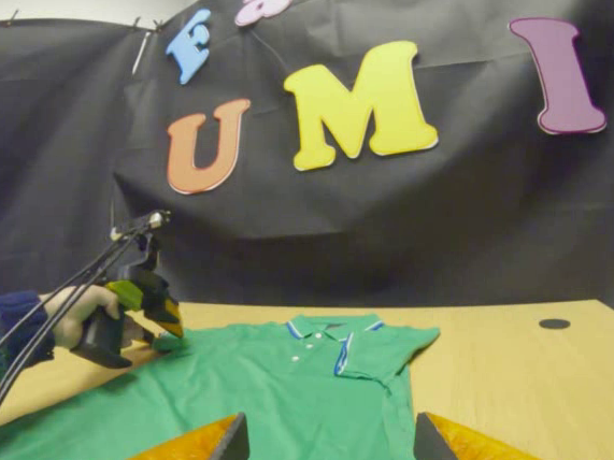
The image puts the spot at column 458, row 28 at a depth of 23.2in.
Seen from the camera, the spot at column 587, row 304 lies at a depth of 18.9in.
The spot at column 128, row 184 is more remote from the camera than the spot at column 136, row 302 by 26.4in.
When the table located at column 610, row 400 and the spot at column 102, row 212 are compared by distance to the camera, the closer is the table located at column 610, row 400.
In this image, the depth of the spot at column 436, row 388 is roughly 12.1in.
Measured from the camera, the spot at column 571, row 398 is 8.7in away.
